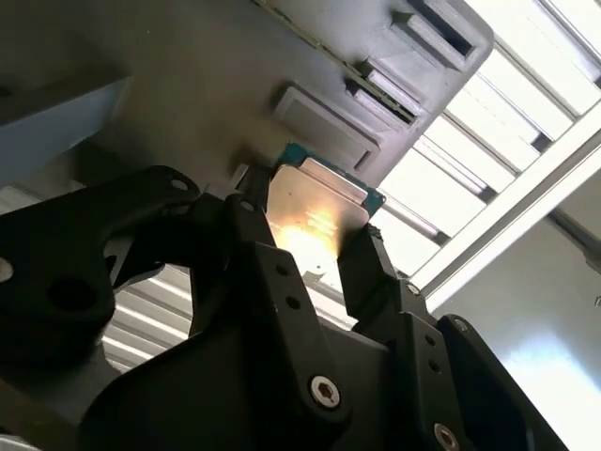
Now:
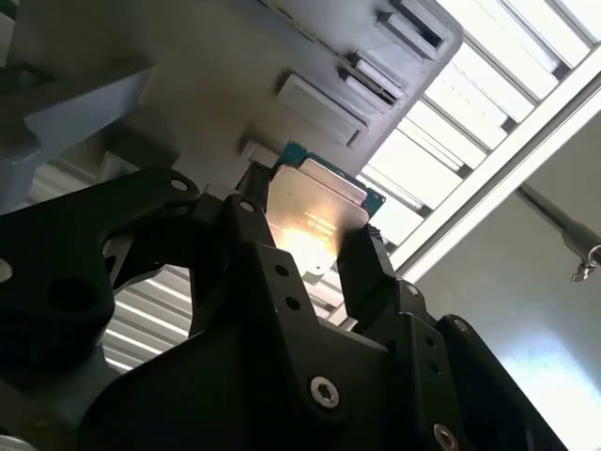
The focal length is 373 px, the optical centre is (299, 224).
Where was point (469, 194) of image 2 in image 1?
[492, 220]
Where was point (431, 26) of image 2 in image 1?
[460, 30]
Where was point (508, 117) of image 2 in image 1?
[541, 135]
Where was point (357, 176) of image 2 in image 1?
hidden
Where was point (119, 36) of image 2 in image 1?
[85, 41]
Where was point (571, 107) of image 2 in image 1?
out of view
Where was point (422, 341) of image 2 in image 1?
on the gripper
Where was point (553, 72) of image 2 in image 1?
[596, 82]
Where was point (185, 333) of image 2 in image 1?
hidden
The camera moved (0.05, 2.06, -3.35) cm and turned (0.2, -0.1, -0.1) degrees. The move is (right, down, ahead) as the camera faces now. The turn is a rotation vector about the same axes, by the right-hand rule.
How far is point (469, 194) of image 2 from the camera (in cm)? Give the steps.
Same point in image 1: (492, 220)
Lens distortion: small
Without the rotation = (492, 220) rotated by (-0.2, 0.1, 0.1) degrees = (493, 222)
Parallax in y = 222 - 194 = 28 px
Pixels from centre = 222 - 224 = -2 px
Depth = (focal length * move down - pixels from centre * move ahead) / parallax = (373 * 2.06 - (-2) * (-3.35)) / 28 = (768.38 - 6.7) / 28 = 761.68 / 28 = 27.2 cm
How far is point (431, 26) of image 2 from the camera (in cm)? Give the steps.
Same point in image 1: (460, 30)
Lens distortion: small
Without the rotation = (460, 30) rotated by (-0.2, 0.1, 0.1) degrees = (461, 32)
Parallax in x = 461 - 431 = 30 px
Pixels from centre = 461 - 299 = 162 px
Depth = (focal length * move right - pixels from centre * move ahead) / parallax = (373 * 0.05 - 162 * (-3.35)) / 30 = (18.65 - (-542.7)) / 30 = 561.35 / 30 = 18.7 cm
